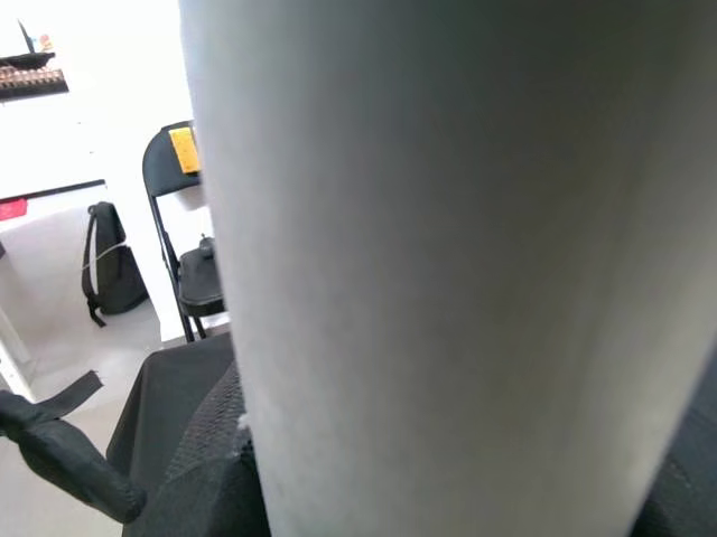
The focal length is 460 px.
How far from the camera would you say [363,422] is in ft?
0.182

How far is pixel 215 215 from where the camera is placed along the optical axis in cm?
5.8

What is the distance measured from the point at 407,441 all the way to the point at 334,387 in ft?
0.036

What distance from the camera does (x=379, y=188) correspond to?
0.045 m

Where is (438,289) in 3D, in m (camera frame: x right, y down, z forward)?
(0.008, 0.002, 0.047)

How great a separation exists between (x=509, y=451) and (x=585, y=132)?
0.037 m

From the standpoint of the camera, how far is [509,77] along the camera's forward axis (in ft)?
0.130

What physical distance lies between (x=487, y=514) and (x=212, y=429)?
1.63 inches

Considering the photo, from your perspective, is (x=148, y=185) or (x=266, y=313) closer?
(x=266, y=313)

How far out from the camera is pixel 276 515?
0.068m

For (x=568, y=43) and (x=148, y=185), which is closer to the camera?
(x=568, y=43)

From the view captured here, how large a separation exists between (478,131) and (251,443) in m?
0.055

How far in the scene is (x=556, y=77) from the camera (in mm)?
39

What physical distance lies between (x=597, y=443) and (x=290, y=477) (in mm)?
41

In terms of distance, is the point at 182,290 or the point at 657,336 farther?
the point at 182,290

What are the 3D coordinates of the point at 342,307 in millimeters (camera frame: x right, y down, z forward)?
(-2, 5, 51)

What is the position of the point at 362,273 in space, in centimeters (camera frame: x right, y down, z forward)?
(0.0, 0.1, 4.8)

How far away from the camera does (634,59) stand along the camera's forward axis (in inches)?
1.53

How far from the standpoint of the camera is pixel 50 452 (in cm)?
19.0

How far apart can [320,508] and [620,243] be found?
0.169 feet

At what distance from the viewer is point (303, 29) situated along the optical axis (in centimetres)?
4.2
